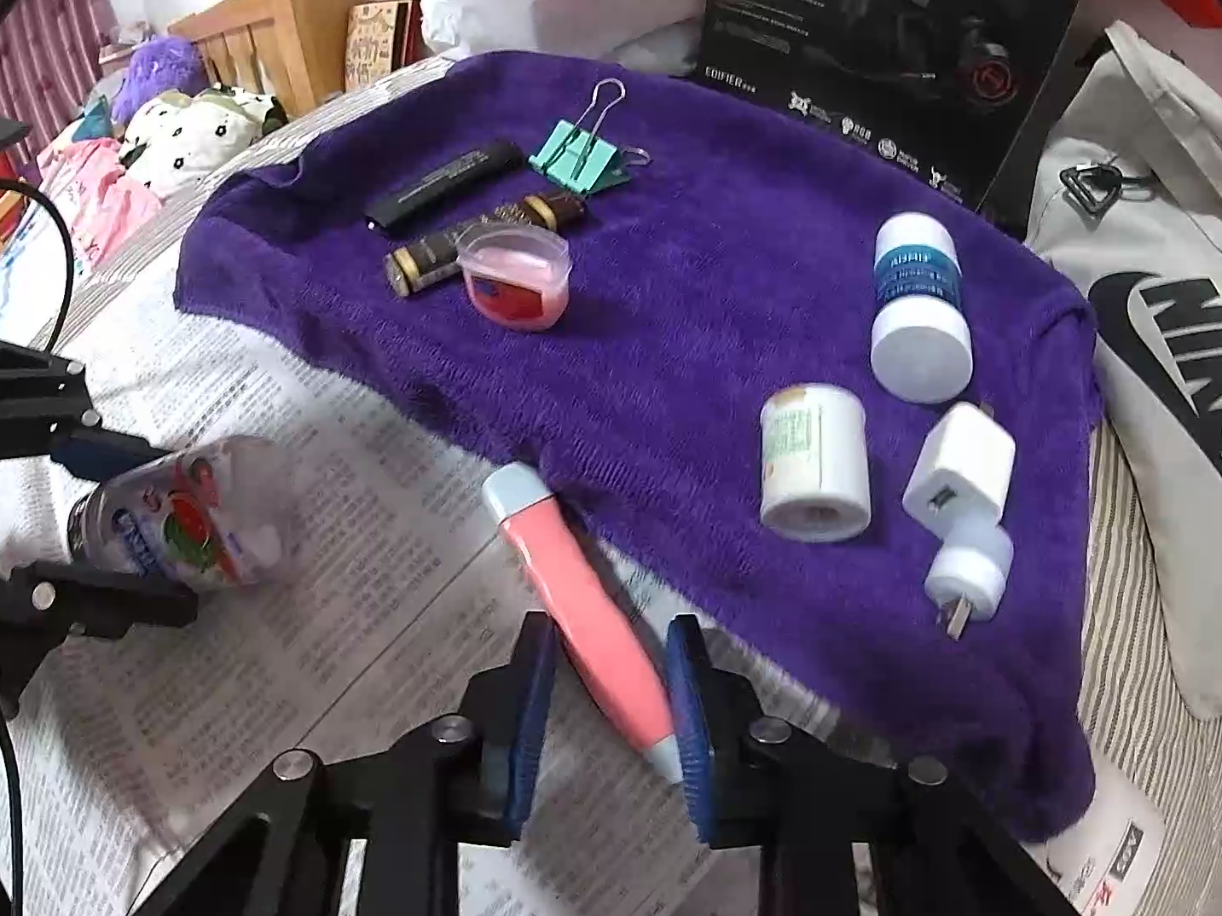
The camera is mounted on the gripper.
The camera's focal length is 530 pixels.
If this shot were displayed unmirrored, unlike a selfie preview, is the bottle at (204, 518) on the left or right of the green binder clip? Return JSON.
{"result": "left"}
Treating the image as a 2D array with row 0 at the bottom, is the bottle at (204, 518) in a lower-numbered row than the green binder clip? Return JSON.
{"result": "yes"}
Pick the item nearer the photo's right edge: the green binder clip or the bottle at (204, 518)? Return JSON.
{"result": "the green binder clip"}
